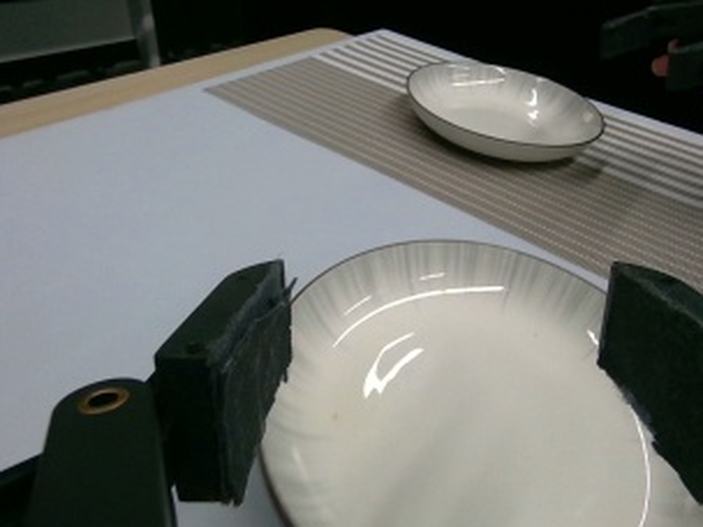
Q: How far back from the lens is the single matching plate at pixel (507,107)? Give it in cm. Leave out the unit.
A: 50.6
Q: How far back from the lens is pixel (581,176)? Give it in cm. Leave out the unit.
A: 41.0
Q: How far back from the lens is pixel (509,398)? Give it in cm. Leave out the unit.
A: 21.9
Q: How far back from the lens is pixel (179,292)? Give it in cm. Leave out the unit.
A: 27.3
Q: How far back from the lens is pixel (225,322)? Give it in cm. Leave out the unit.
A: 7.6
